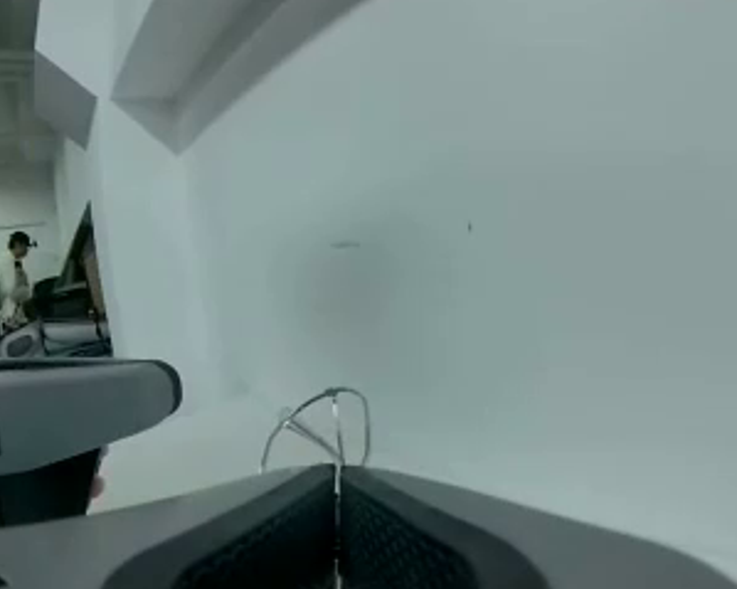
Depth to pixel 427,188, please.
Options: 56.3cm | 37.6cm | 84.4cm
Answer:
37.6cm
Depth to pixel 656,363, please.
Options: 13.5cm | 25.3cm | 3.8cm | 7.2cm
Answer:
25.3cm
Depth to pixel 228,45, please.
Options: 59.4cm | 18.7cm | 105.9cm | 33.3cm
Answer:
59.4cm
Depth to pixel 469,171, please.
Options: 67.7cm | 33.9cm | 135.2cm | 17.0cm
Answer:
33.9cm
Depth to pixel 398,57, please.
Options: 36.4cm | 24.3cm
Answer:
36.4cm
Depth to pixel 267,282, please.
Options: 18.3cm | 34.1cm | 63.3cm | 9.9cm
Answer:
63.3cm
